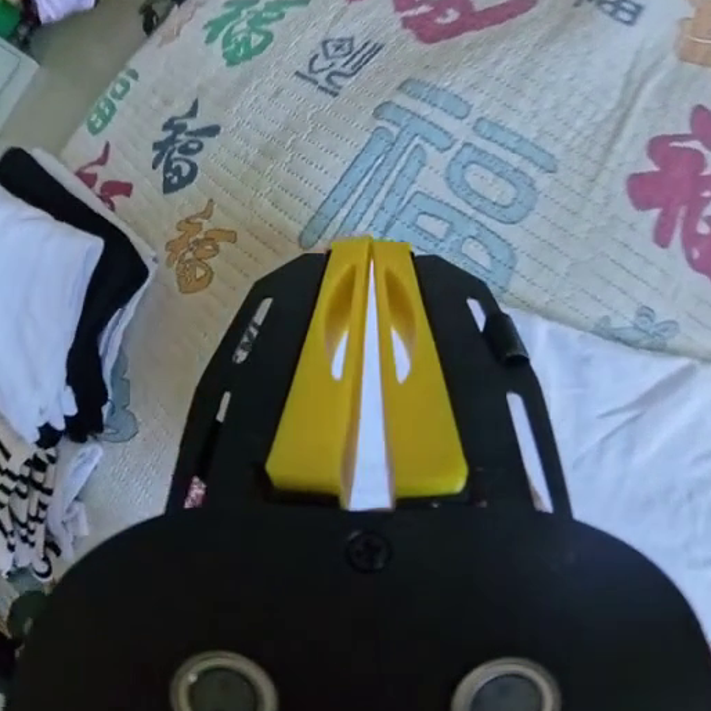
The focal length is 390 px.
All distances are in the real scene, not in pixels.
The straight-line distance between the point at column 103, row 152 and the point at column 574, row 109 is 18.5 inches.
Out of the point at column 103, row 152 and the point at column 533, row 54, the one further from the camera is the point at column 103, row 152.
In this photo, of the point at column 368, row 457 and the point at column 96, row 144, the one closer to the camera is the point at column 368, row 457.
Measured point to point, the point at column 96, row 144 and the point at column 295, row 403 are 18.2 inches apart.
